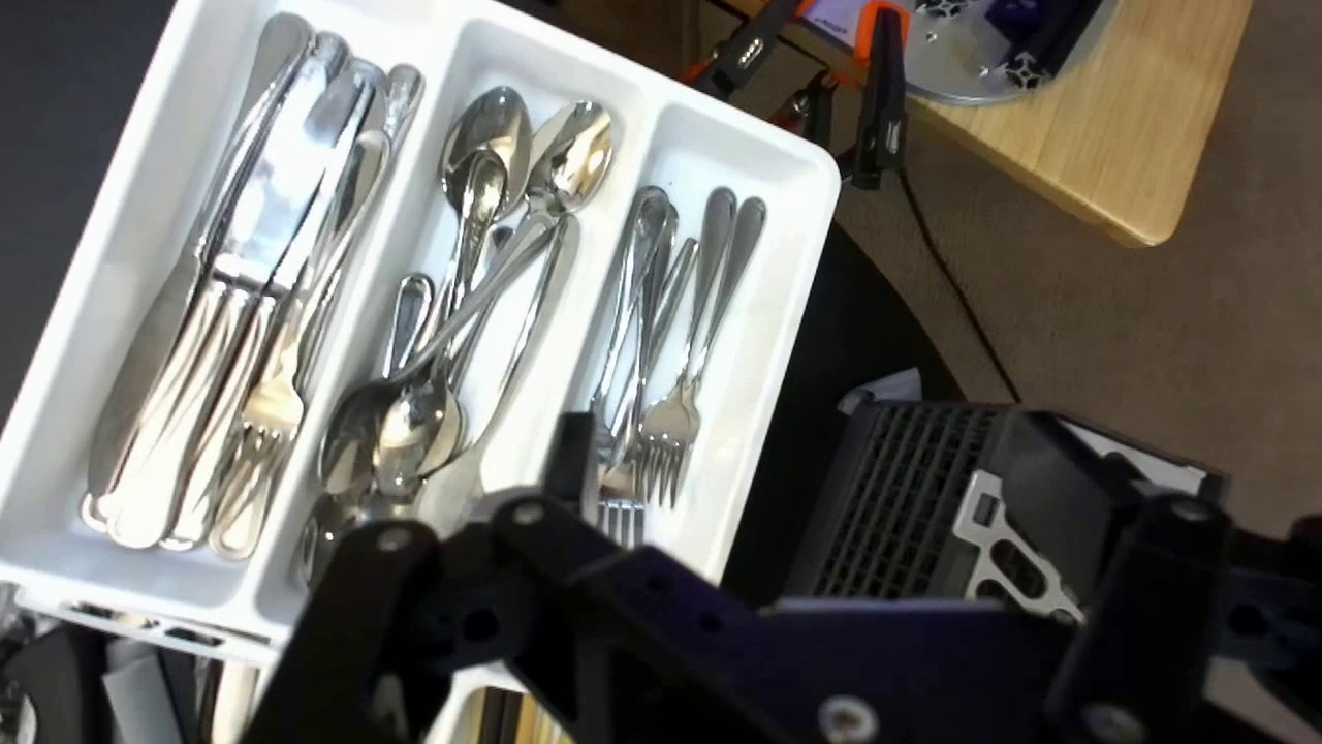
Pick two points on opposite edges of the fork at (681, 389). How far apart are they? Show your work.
Actual span ≈ 15.5 cm
Opposite edges: (648, 500), (735, 214)
Span in pixels = sqrt((735 - 648)^2 + (500 - 214)^2) = 299 px
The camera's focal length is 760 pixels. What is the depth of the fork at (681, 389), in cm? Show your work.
Distance = focal length * actual span / span in pixels = 760 * 15.5 / 299 = 39.4 cm
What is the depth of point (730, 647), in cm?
8.0
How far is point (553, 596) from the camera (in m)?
0.100
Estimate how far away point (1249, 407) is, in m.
1.479
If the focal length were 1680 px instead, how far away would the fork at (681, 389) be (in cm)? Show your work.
Distance = focal length * actual span / span in pixels = 1680 * 15.5 / 299 = 87.1 cm
